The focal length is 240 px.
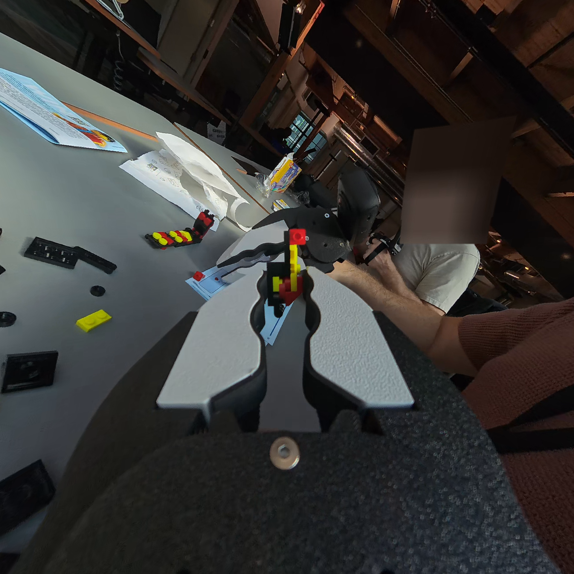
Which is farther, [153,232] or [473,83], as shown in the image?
[473,83]

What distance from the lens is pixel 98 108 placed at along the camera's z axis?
0.394 metres

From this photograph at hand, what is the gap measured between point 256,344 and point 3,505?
0.103 metres

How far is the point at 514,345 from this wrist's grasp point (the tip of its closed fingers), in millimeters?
341

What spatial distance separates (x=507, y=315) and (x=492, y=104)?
530.3 centimetres

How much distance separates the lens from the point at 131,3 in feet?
7.599

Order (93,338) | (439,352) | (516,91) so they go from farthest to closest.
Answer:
(516,91), (439,352), (93,338)

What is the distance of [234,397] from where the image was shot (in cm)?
6.7

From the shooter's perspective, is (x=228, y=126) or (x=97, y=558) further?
(x=228, y=126)

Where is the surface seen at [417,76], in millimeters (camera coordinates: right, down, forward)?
(2153, -3488, 3983)

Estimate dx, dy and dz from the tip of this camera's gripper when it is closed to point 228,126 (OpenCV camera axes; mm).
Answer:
(-855, -2342, 3381)

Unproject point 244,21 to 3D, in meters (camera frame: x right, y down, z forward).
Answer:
(-0.839, -5.256, 4.776)

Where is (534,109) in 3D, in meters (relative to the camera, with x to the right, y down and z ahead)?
(2.801, -2.001, 2.720)

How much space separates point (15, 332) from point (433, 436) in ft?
0.599

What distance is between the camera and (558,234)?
4147mm

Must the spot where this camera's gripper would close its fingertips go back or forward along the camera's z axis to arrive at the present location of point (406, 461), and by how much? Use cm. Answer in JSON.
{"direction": "back", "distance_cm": 9.5}

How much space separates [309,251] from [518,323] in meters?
0.297

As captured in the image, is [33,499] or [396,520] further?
[33,499]

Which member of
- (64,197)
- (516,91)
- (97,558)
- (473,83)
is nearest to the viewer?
(97,558)

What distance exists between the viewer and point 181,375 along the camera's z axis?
0.226 feet

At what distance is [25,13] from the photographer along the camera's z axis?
272.7 cm

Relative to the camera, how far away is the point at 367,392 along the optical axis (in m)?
0.065

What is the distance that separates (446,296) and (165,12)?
18.093 ft

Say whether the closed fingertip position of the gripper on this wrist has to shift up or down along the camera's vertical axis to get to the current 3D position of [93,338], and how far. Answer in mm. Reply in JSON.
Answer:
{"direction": "down", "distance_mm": 40}

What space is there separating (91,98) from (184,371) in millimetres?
563

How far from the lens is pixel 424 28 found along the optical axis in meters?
3.632

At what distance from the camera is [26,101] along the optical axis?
10.31 inches
